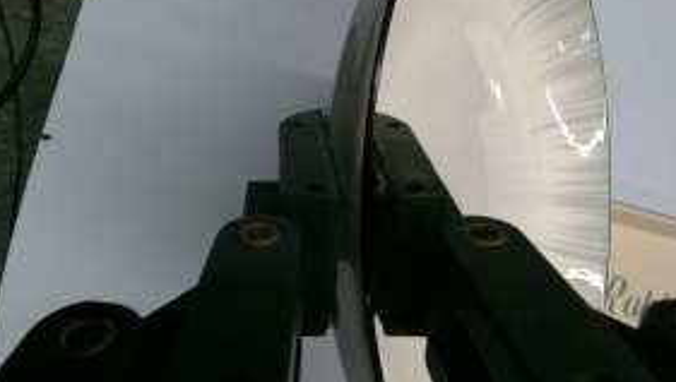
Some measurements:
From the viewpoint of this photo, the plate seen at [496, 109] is 19 cm away.
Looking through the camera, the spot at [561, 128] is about 20 cm away.
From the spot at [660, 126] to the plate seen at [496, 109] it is 19 cm.
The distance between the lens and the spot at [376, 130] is 10 cm.
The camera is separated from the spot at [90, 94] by 19 cm.
